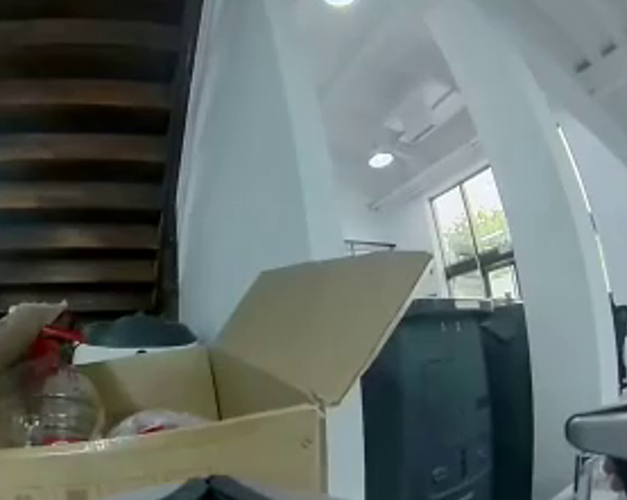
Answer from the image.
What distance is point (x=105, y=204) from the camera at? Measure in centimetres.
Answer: It's about 160.3 cm away.
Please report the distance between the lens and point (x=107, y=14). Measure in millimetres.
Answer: Its depth is about 1204 mm.
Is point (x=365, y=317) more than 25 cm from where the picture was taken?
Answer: yes
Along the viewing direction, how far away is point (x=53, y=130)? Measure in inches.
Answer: 53.5 in or so.
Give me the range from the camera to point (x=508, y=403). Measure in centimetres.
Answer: The camera is 118.4 cm from point (x=508, y=403).
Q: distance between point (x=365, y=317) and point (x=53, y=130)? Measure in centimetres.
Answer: My estimate is 173.6 cm.
